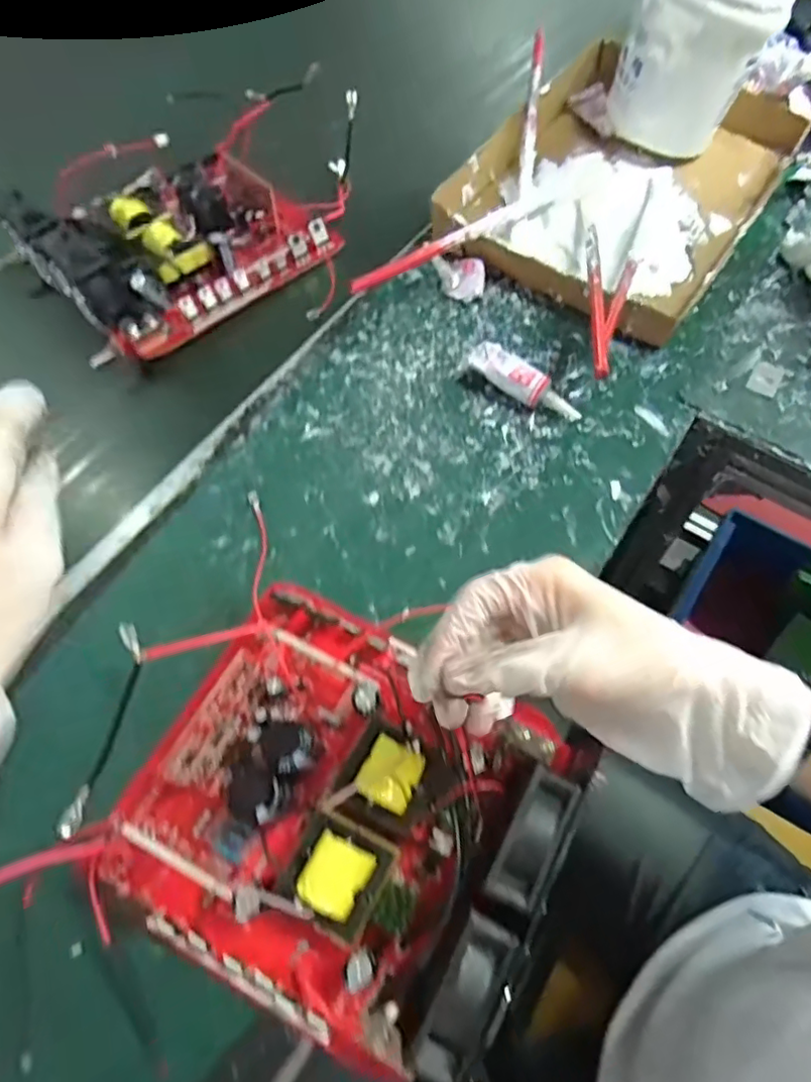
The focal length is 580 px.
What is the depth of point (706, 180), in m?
0.491
